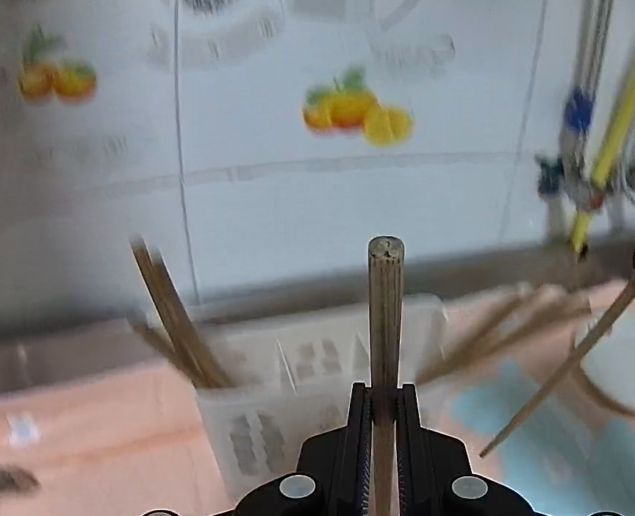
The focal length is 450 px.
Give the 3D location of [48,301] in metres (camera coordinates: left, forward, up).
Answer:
(0.246, 0.359, -0.035)

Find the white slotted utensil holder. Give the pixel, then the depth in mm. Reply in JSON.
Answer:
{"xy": [299, 367], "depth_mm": 349}

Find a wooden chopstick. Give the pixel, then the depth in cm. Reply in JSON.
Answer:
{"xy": [384, 323], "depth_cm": 10.5}

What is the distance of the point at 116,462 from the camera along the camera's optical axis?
36.1cm

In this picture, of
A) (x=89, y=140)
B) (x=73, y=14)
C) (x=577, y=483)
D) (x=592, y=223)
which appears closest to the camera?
(x=73, y=14)

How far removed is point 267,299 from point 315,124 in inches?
6.22

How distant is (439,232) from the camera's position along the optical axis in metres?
0.454

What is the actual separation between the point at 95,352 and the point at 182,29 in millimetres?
276

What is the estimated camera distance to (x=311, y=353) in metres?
0.347

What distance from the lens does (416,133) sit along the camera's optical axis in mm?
390

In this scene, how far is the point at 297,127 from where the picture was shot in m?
0.357

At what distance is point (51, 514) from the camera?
0.984 feet

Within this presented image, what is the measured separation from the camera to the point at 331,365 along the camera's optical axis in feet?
1.170

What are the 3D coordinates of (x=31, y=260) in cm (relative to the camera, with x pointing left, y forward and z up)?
(25.0, 33.7, 0.1)

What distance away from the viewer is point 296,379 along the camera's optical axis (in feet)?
1.155

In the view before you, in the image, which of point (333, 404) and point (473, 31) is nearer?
point (333, 404)

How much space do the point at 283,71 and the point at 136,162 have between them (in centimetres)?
13.3

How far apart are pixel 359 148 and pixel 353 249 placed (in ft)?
0.330

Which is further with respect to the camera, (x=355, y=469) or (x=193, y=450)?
(x=193, y=450)
